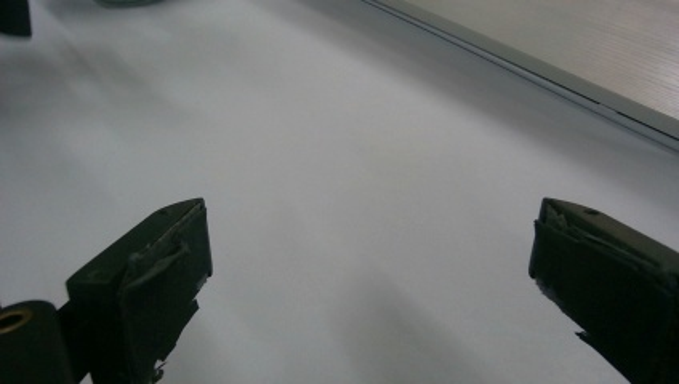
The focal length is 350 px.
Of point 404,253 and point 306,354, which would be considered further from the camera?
point 404,253

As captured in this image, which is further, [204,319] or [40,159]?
[40,159]

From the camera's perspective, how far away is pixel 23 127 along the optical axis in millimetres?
225

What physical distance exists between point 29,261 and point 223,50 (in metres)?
0.19

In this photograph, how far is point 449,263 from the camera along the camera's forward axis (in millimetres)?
158

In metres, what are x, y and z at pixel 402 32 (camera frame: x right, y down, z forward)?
(0.051, -0.126, 0.275)

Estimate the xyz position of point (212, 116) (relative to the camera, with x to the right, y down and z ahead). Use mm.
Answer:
(-82, -49, 225)

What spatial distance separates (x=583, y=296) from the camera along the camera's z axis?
7.4cm

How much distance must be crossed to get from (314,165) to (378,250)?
63 mm

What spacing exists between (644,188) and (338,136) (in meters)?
0.16

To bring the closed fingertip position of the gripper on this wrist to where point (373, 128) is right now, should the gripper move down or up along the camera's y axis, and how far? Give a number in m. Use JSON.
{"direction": "up", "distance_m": 0.045}

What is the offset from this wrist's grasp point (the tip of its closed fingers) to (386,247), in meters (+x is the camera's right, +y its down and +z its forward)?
(0.014, 0.020, 0.052)

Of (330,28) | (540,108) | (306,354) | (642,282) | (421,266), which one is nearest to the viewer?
(642,282)

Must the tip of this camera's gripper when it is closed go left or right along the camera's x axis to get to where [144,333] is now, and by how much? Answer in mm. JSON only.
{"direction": "left", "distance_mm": 43}

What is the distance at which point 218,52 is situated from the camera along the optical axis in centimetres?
27.0

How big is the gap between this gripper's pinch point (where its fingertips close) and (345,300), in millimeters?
55

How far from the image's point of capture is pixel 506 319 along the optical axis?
0.14 m

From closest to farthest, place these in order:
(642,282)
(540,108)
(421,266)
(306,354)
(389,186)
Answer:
(642,282) → (306,354) → (421,266) → (389,186) → (540,108)

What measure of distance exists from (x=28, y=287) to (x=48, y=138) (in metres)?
0.11

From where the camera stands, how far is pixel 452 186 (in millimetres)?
184

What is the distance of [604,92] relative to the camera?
0.660ft

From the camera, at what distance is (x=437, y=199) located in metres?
0.18

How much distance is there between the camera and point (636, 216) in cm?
16.8

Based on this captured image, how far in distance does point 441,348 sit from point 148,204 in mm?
159

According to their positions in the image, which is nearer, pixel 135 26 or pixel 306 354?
pixel 306 354

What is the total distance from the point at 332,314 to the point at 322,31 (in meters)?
0.23

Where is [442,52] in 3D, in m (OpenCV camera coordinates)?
(0.077, -0.104, 0.258)
